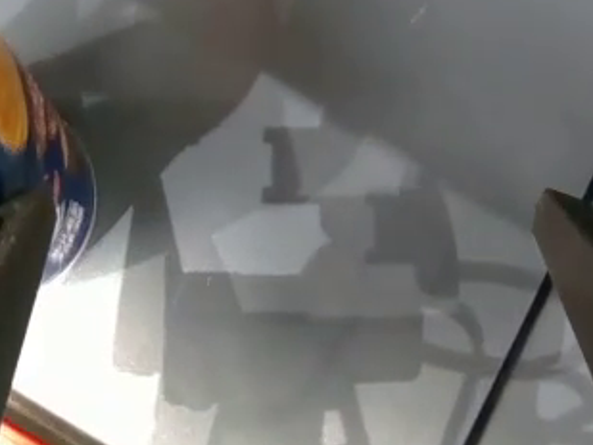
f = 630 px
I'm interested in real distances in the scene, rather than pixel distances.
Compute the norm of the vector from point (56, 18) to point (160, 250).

9.0 cm

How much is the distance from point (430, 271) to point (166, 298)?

8.7 cm

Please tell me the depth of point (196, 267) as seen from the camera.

20.1 cm

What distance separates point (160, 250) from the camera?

20.0 cm

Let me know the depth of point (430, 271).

21.1 cm

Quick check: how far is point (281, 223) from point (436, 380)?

7.0 cm

